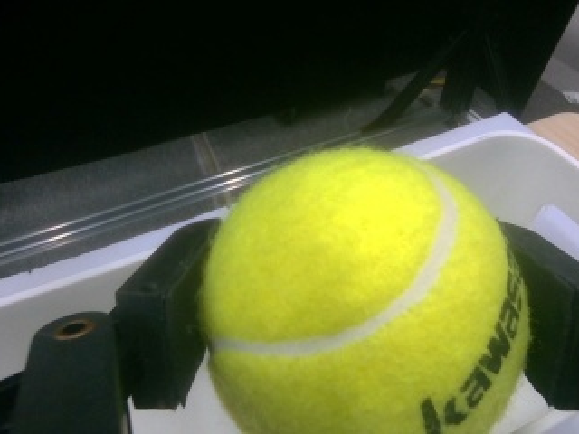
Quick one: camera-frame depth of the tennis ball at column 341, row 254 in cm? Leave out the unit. 6.0
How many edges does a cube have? A cube has twelve edges.
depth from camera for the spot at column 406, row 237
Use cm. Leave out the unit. 6.1
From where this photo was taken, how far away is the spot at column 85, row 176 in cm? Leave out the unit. 126.4
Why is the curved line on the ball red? The curved line on the ball is actually white, not red.
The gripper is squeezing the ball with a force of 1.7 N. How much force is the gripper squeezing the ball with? The gripper is squeezing the ball with a force of 1.7 N.
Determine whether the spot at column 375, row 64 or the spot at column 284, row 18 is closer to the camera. spot at column 284, row 18
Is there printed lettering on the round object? Yes, there is dark lettering printed on it.
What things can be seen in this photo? A tennis ball, black gripper fingers, a white bin and a large dark panel behind it are in view.
